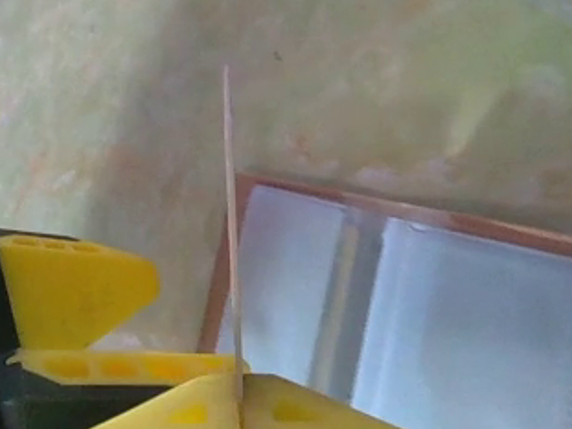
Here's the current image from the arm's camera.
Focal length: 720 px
Q: What's farther from the viewpoint: the spot at pixel x=269, y=30 or the spot at pixel x=549, y=15?
A: the spot at pixel x=269, y=30
Q: From where this photo was taken, how far away is the spot at pixel x=442, y=245? Roughly is fine. Don't use digits.
A: twenty centimetres
Q: Let me know the depth of the spot at pixel x=162, y=194. Roughly is fine. Don't use digits.
A: thirty-two centimetres
Q: So which is further, the spot at pixel x=330, y=54 or the spot at pixel x=114, y=382?
A: the spot at pixel x=330, y=54
